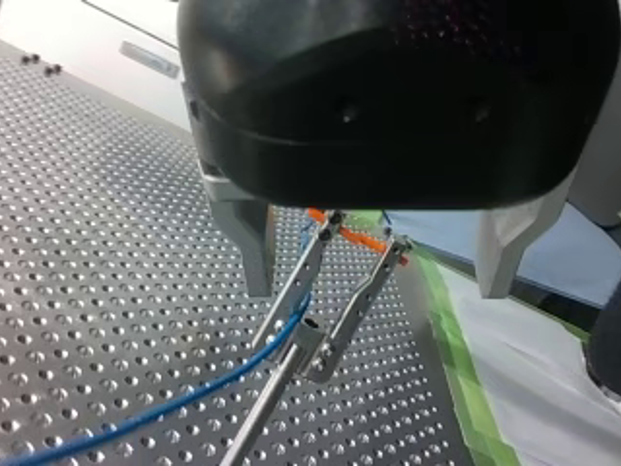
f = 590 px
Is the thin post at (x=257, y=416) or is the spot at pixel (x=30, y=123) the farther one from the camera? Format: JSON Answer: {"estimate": "spot at pixel (x=30, y=123)"}
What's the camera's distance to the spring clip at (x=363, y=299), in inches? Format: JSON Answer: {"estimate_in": 8.3}
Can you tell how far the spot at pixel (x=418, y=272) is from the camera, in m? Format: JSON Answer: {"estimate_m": 0.763}
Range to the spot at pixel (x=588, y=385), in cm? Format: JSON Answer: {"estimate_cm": 74.1}
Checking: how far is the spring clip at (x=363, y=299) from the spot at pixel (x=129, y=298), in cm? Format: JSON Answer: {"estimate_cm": 24.0}
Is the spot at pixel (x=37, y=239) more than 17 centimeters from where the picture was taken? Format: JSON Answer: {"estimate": true}
